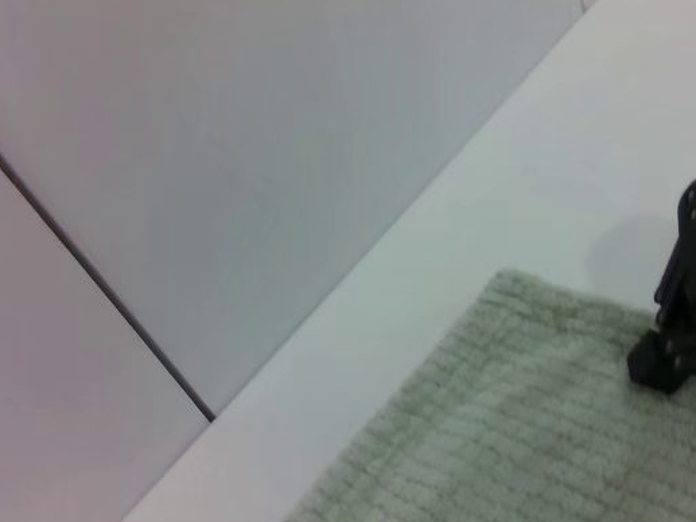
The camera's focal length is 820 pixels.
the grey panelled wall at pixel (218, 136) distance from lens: 40.2 cm
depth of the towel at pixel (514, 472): 33.2 cm
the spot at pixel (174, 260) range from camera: 40.2 cm
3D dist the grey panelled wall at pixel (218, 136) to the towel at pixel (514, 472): 20.9 cm
